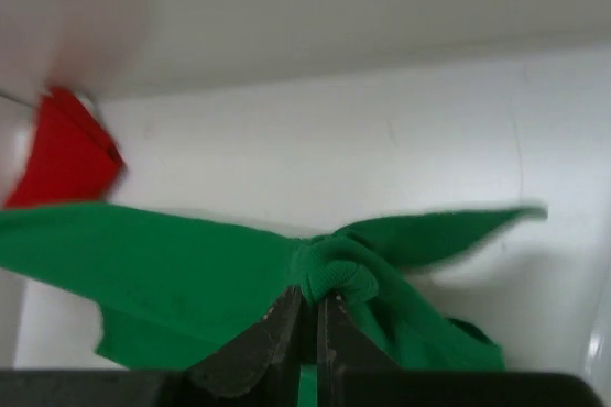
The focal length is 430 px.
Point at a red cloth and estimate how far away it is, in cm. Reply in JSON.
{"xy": [73, 166], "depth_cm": 61.8}
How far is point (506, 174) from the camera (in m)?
0.381
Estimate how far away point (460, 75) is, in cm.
40.7
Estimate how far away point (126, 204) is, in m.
0.618
